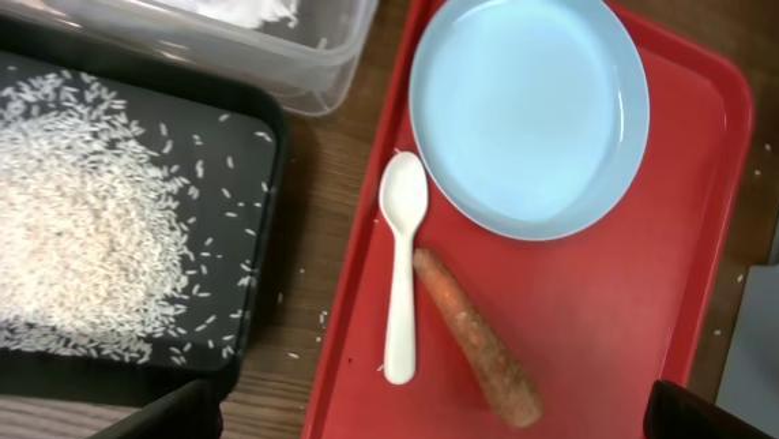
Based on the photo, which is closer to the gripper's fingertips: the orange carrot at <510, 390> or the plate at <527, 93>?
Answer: The orange carrot
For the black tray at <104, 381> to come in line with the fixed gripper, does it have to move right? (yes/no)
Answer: Yes
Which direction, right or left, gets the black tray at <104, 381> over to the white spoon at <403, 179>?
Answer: Right
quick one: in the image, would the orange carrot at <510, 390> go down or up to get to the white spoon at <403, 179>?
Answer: Up
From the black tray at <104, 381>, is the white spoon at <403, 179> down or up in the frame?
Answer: Up
